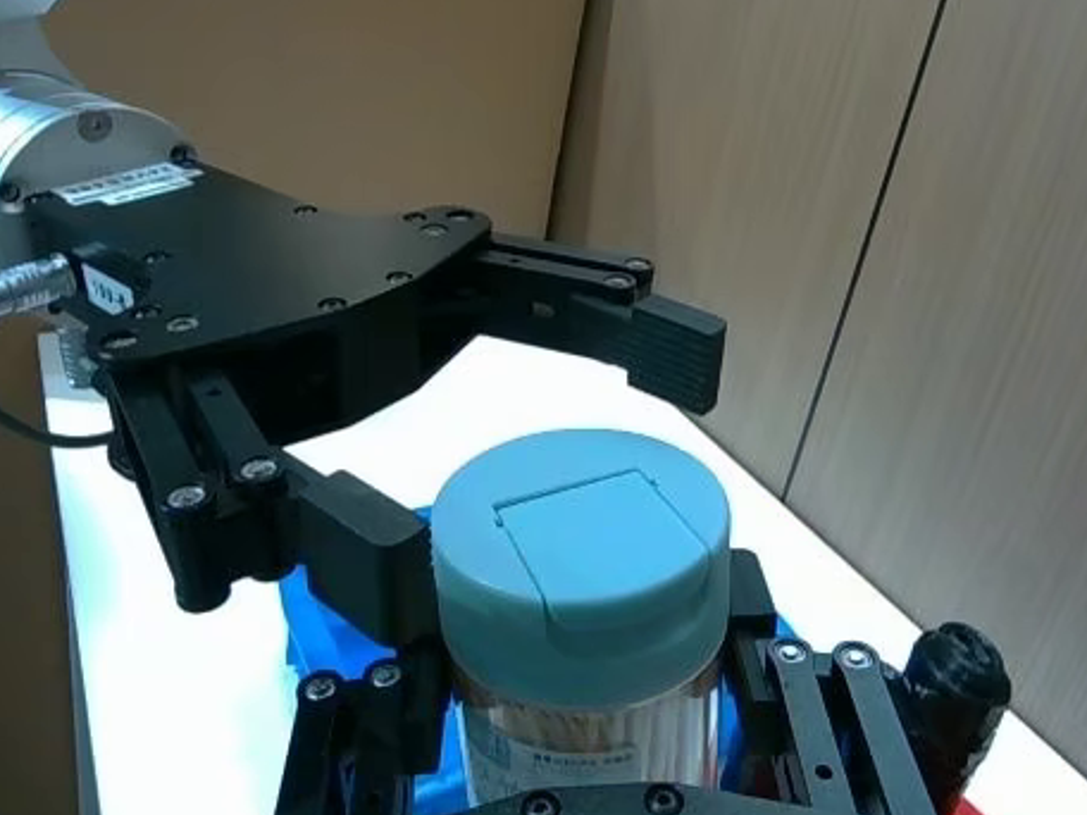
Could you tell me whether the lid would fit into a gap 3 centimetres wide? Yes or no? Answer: no
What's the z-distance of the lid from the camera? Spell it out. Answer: thirteen centimetres
